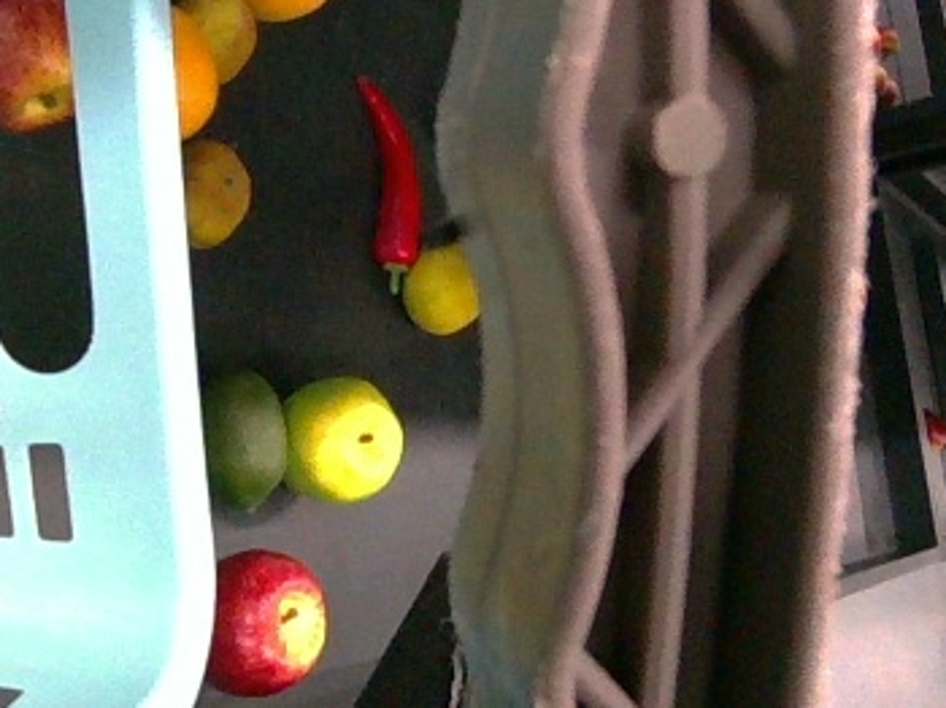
(1) Which way should the pale turquoise basket at pixel <4, 531> slide to get closer to the centre of the photo, right or left? Answer in JSON.
Solution: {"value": "right"}
(2) A curtain is lowered over the photo from its top edge. Which of the lemon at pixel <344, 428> or the red chili at pixel <398, 198> gets covered first? Answer in JSON.
Solution: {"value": "the red chili"}
